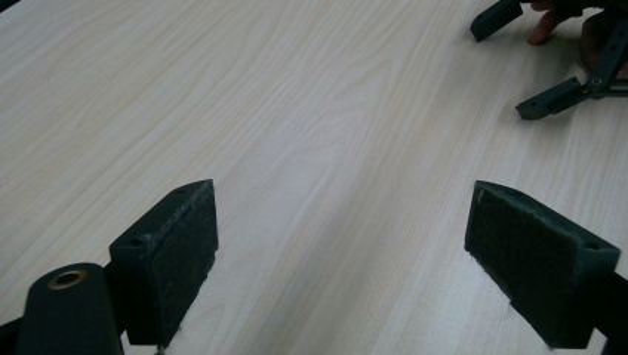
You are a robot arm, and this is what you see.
The surface at x=110, y=204 and the surface at x=277, y=156: distance? Tell me briefly.

Somewhere around 123 millimetres.

How much is the distance from the surface at x=276, y=207 to the surface at x=594, y=98? Tell me briefly.

Looks like 234 millimetres.

Compute the depth of the surface at x=110, y=204 in camera coordinates. Tell me briefly.

226 millimetres, roughly.

Compute the norm of the vector from the surface at x=99, y=216 to the surface at x=89, y=247. Tell me briefly.

My estimate is 22 millimetres.

Is the camera more than 120 millimetres away from the surface at x=276, y=207? Answer yes or no.

Yes

